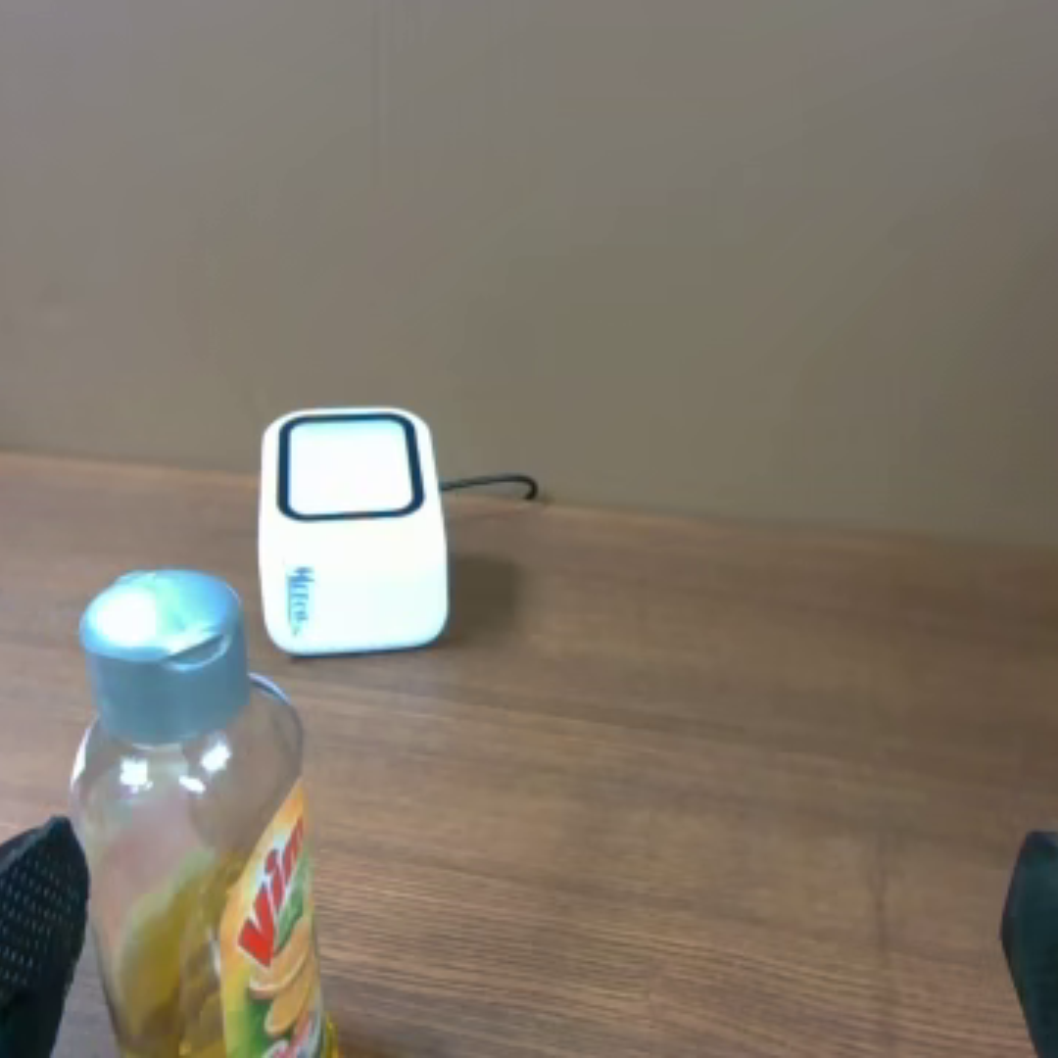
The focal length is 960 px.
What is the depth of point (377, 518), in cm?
46.5
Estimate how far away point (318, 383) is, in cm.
64.0
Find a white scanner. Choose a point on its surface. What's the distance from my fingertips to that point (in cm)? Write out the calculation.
Where the fingertips would meet: at (543, 876), depth ~ 9.5 cm
White scanner: at (357, 574), depth ~ 45.4 cm
Forward = object depth - fingertip depth = 45.4 - 9.5 = 35.9 cm
Right of the fingertips ~ -9.0 cm
Down from the fingertips ~ -1.2 cm
Distance = sqrt(forward**2 + right**2 + down**2) = sqrt(35.9**2 + (-9.0)**2 + (-1.2)**2) = 37.0 cm
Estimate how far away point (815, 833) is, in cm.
36.9
